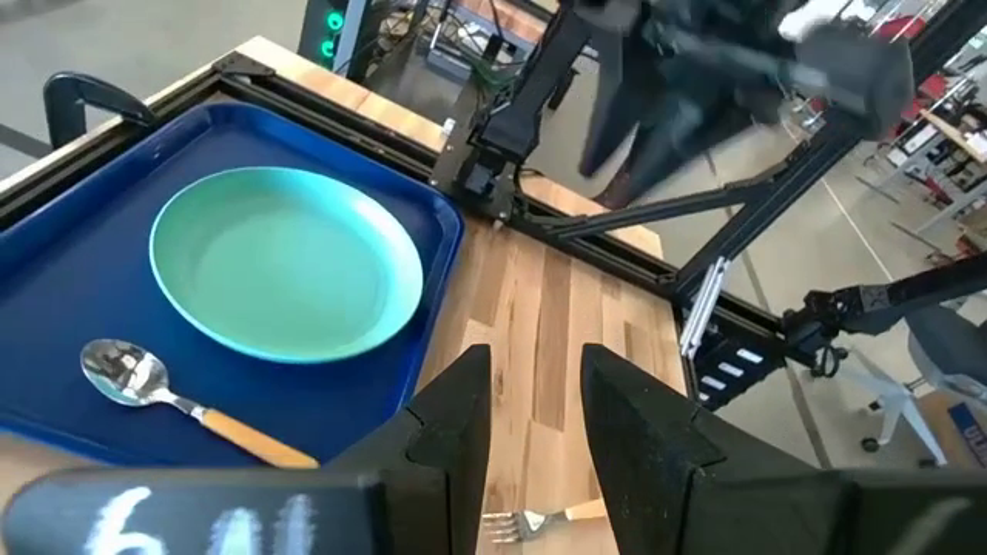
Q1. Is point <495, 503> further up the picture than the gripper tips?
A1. No.

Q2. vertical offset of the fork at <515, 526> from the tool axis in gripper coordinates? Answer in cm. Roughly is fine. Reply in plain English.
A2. In the tool frame, the vertical correction needed to align with the fork at <515, 526> is 30 cm down.

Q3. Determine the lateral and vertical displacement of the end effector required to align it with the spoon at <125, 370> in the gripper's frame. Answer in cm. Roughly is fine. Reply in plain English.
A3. The in-plane displacement from the gripper axis to the spoon at <125, 370> amounts to 29 cm left and 14 cm down.

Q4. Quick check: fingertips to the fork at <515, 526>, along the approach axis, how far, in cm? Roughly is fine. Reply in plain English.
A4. In the pointing direction, the distance still to close between the jaws and the fork at <515, 526> is 25 cm.

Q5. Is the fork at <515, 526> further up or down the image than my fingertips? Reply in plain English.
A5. In the image, the fork at <515, 526> appears further down.

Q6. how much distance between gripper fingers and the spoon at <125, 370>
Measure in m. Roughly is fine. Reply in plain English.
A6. The spoon at <125, 370> is located 0.40 m from the end effector's fingertips.

